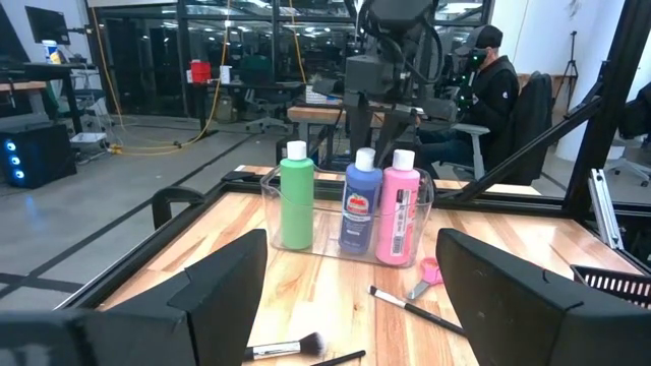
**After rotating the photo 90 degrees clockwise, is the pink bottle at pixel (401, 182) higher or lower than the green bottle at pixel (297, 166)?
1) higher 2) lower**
2

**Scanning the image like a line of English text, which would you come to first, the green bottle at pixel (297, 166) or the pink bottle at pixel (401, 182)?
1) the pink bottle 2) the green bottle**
2

